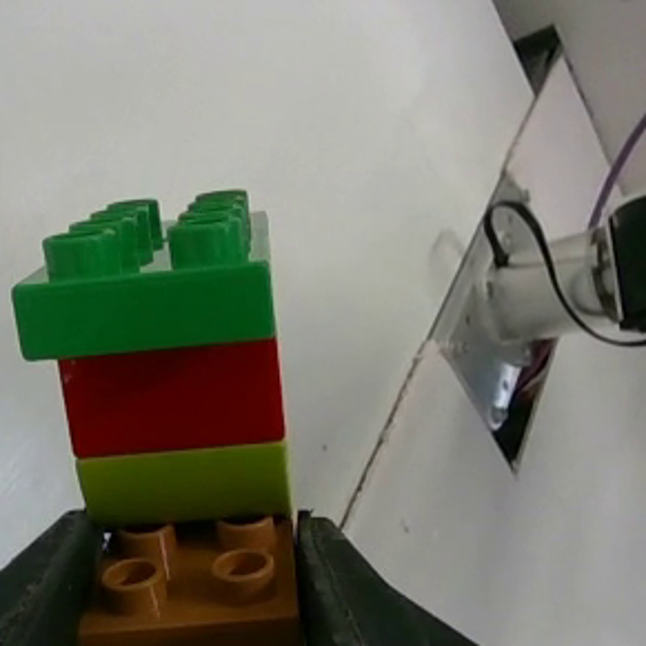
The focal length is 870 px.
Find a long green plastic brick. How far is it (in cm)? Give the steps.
Position in the image: (147, 309)
Edges: (13, 308), (269, 276)
Span in pixels = sqrt((269 - 13)**2 + (308 - 276)**2) = 258 px
Real span ~ 3.2 cm
Distance from the camera = focal length * real span / span in pixels = 870 * 3.2 / 258 = 10.8 cm
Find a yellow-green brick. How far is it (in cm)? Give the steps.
Position in the image: (240, 480)
Edges: (83, 496), (287, 478)
Span in pixels = sqrt((287 - 83)**2 + (496 - 478)**2) = 205 px
Real span ~ 3.1 cm
Distance from the camera = focal length * real span / span in pixels = 870 * 3.1 / 205 = 13.2 cm
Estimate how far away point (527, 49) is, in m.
0.787
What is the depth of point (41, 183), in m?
0.352
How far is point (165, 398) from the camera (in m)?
0.123
